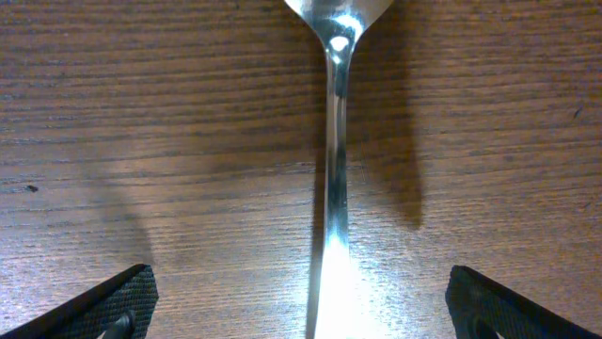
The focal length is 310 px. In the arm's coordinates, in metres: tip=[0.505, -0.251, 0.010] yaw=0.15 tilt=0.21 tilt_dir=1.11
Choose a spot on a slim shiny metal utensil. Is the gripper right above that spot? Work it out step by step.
Slim shiny metal utensil: pixel (340, 19)
Spot straight below the gripper: (293, 257)
Offset right in the picture ≈ 0.012 m
Offset up in the picture ≈ 0.076 m
Picture right, in the arm's axes = (cos(yaw), sin(yaw)) = (cos(0.15), sin(0.15)) = (0.989, 0.149)
Picture up, in the arm's axes = (-sin(yaw), cos(yaw)) = (-0.149, 0.989)
Move = offset right * picture right + offset up * picture up = 0.012 * (0.989, 0.149) + 0.076 * (-0.149, 0.989) = (0.001, 0.077) m
Target = tip + move = (0.505, -0.251) + (0.001, 0.077) = (0.506, -0.174) m
Length of the move = sqrt(0.001^2 + 0.077^2) = 0.077 m
Lined up (within 0.02 m)? 0.077 >= 0.02, so no
